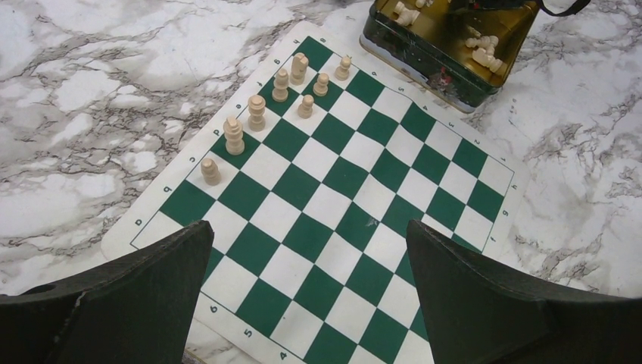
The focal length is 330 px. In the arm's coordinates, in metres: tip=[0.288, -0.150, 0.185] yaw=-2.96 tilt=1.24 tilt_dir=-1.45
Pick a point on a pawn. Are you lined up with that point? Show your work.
Pawn: at (319, 89)
Going straight down, the gripper lands at: (281, 270)
Gap right in the image: about 0.032 m
Gap up in the image: about 0.193 m
Image right, in the arm's axes = (cos(yaw), sin(yaw)) = (cos(-2.96), sin(-2.96)) = (-0.984, -0.181)
Image up, in the arm's axes = (-sin(yaw), cos(yaw)) = (0.181, -0.984)
Move = gap right * image right + gap up * image up = 0.032 * (-0.984, -0.181) + 0.193 * (0.181, -0.984) = (0.003, -0.196) m
Target = tip + move = (0.288, -0.150) + (0.003, -0.196) = (0.291, -0.346) m
Distance to move = sqrt(0.003^2 + (-0.196)^2) = 0.196 m
Lined up (within 0.02 m)? 0.196 >= 0.02, so no
